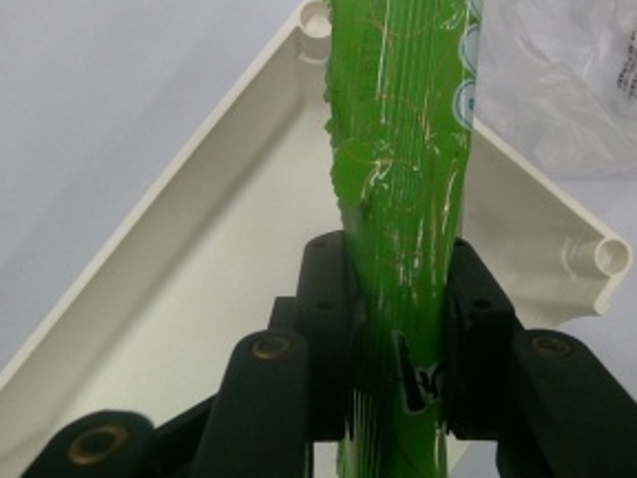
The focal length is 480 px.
1. Okay, the packet located at <403, 184> versus the spot at pixel <60, 32>: which one's closer to the camera?
Options: the spot at pixel <60, 32> | the packet located at <403, 184>
the packet located at <403, 184>
2. Okay, the tray located at <202, 198> versus the spot at pixel <91, 425>: which one's closer to the camera?
Options: the spot at pixel <91, 425> | the tray located at <202, 198>
the spot at pixel <91, 425>
3. Okay, the spot at pixel <516, 392> versus the spot at pixel <180, 383>: which one's closer to the camera?
Options: the spot at pixel <180, 383> | the spot at pixel <516, 392>
the spot at pixel <516, 392>
4. Okay, the spot at pixel <379, 341> versus the spot at pixel <29, 80>: which one's closer to the camera?
Options: the spot at pixel <379, 341> | the spot at pixel <29, 80>
the spot at pixel <379, 341>
5. Let me know the depth of the spot at pixel <602, 211>.
Options: 53.7 centimetres | 16.8 centimetres | 30.0 centimetres | 9.4 centimetres
30.0 centimetres
